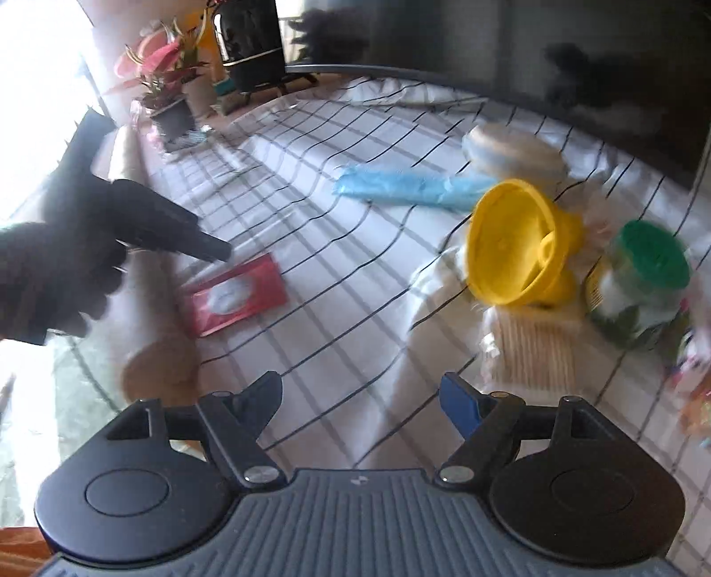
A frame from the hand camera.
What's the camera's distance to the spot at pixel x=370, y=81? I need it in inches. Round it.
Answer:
approx. 19 inches
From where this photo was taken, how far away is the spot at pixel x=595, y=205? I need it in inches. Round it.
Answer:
approx. 11 inches
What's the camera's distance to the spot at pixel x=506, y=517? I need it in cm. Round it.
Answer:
approx. 4 centimetres
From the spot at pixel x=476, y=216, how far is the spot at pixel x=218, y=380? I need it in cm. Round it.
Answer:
approx. 24 centimetres
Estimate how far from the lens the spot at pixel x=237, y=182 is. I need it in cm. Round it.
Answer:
approx. 44 centimetres
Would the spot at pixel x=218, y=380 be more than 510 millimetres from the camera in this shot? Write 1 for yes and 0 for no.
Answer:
0
